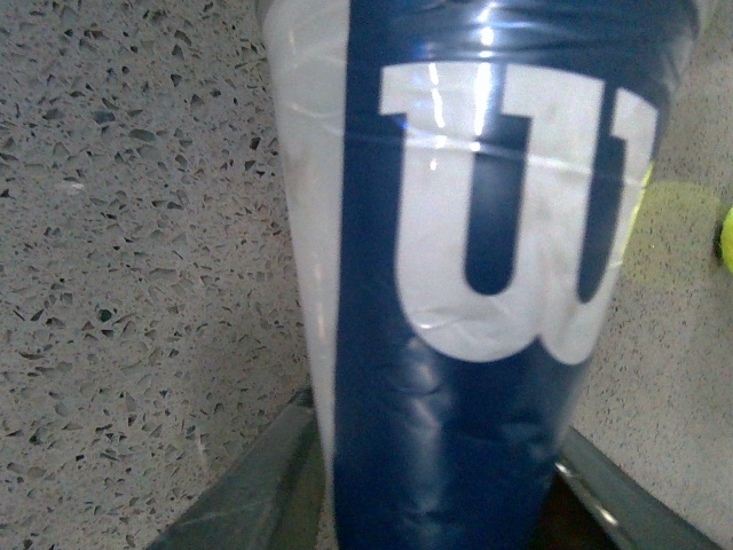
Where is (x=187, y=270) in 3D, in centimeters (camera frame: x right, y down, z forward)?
(-4.3, -0.2, 11.0)

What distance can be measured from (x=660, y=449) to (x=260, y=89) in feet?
0.854

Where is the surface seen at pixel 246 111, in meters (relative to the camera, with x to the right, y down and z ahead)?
(-0.030, -0.042, 0.113)

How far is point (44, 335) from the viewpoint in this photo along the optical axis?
9.6 cm

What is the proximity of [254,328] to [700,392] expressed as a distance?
0.266 meters

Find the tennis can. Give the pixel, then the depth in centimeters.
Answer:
[481, 287], 5.8 centimeters

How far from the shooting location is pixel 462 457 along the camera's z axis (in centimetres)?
6.1

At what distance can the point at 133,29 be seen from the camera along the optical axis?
3.86 inches

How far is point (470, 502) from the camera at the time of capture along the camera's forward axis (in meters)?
0.062

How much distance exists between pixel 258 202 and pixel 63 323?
0.052 m

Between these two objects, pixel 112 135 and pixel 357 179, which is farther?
pixel 112 135

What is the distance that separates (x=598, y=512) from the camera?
2.55 inches

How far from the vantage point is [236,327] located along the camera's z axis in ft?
0.385

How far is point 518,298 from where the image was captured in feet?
0.193

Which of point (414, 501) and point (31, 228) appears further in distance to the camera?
point (31, 228)

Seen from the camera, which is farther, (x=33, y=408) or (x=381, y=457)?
(x=33, y=408)

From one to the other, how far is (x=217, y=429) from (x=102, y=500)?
2.9cm

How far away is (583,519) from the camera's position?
0.221 ft
